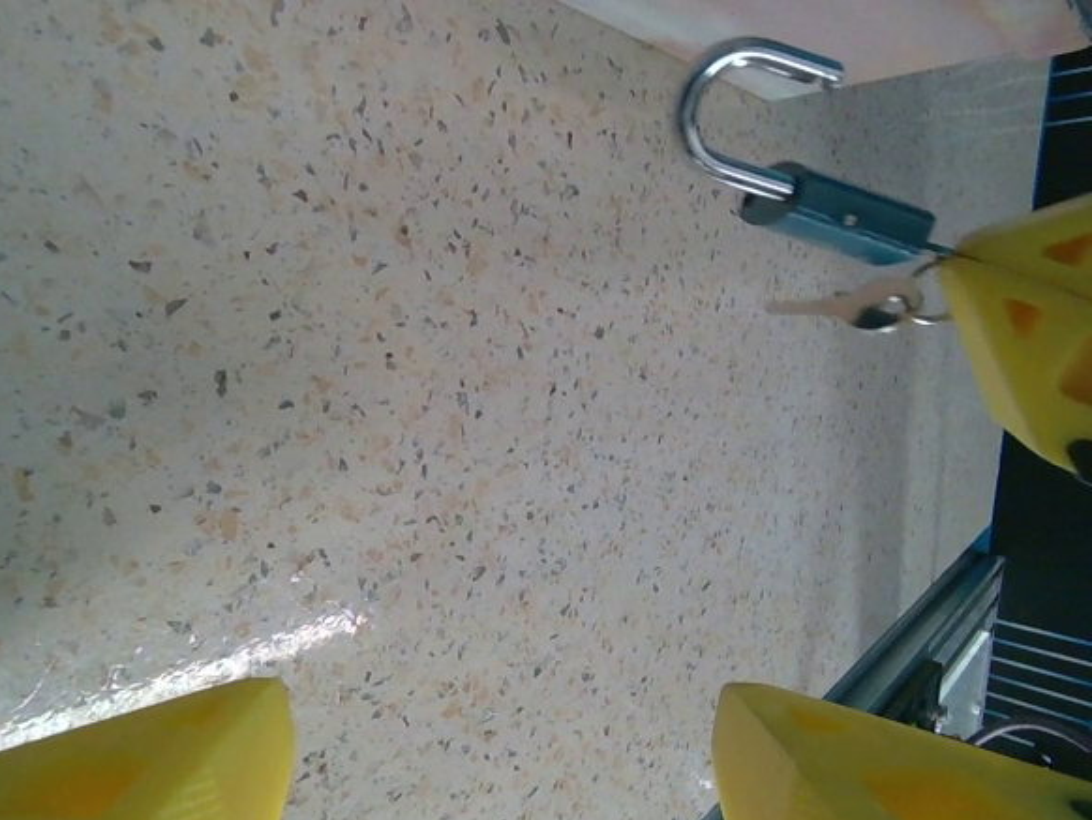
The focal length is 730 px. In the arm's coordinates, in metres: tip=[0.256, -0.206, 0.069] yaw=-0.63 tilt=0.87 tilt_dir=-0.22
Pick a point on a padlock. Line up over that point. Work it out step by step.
Padlock: pixel (794, 201)
Spot straight below the gripper: (265, 600)
Gap right in the image ~ 0.058 m
Gap up in the image ~ 0.068 m
Image right, in the arm's axes = (cos(yaw), sin(yaw)) = (cos(-0.63), sin(-0.63)) = (0.808, -0.589)
Image up, in the arm's axes = (-sin(yaw), cos(yaw)) = (0.589, 0.808)
Move = gap right * image right + gap up * image up = 0.058 * (0.808, -0.589) + 0.068 * (0.589, 0.808) = (0.087, 0.021) m
Goal = tip + move = (0.256, -0.206) + (0.087, 0.021) = (0.343, -0.185) m
Distance to move = sqrt(0.087**2 + 0.021**2) = 0.089 m
Lined up already (within 0.02 m)? 0.089 >= 0.02, so no
